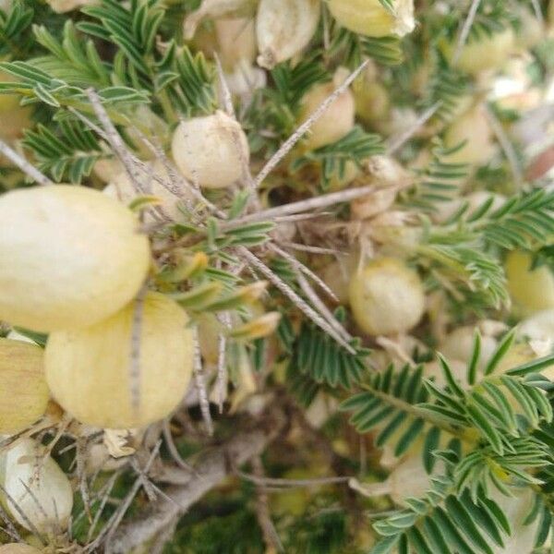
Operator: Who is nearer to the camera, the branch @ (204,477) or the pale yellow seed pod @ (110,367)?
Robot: pale yellow seed pod
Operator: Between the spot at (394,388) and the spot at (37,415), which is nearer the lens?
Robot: spot at (37,415)
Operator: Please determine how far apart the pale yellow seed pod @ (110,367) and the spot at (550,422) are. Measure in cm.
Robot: 7.1
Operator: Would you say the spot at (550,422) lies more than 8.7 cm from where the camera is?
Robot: Yes
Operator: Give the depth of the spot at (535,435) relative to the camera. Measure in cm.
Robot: 19.2
